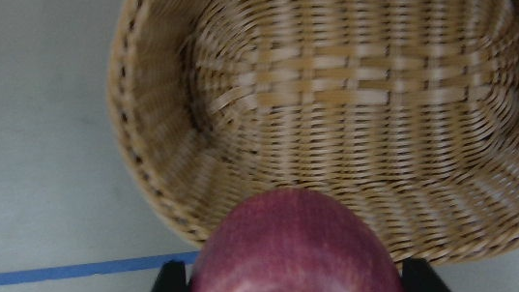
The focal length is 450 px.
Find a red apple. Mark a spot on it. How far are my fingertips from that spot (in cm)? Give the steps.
Where the fingertips would meet: pixel (292, 277), depth: about 16.0 cm
Red apple: pixel (292, 273), depth: about 12.3 cm
Ahead = object depth - fingertip depth = 12.3 - 16.0 = -3.7 cm
Right of the fingertips: about -0.3 cm
Down from the fingertips: about -1.5 cm
Total distance = sqrt(ahead^2 + right^2 + down^2) = sqrt((-3.7)^2 + (-0.3)^2 + (-1.5)^2) = 4.0 cm
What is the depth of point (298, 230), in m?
0.135
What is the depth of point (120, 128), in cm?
26.6
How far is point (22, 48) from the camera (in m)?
0.316
